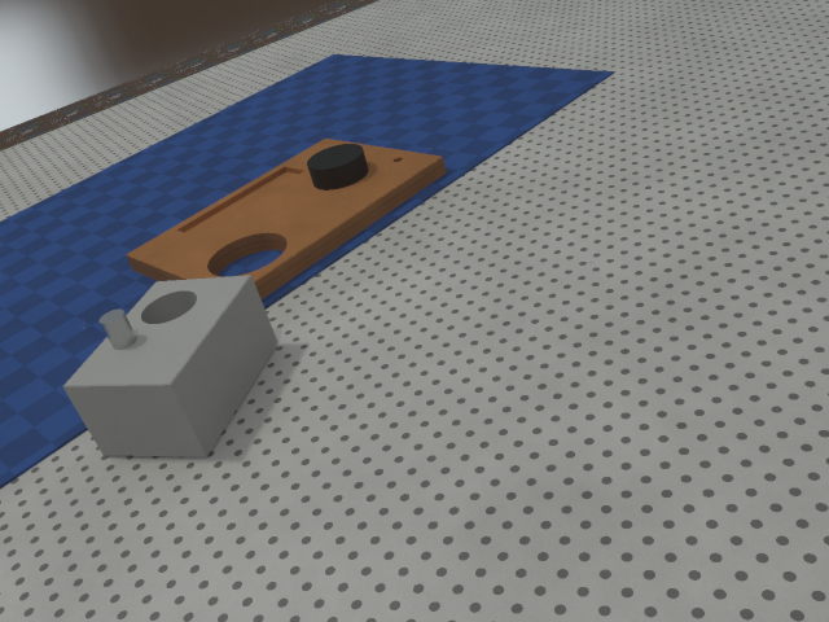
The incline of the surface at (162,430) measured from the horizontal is 90 deg.
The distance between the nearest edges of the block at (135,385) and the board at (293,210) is 2.4 centimetres.
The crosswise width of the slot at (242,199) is 2.0 centimetres.
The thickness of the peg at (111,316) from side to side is 1.0 centimetres.
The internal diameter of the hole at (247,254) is 4.3 centimetres.
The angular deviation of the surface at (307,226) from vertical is 90 deg.
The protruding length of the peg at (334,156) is 1.3 centimetres.
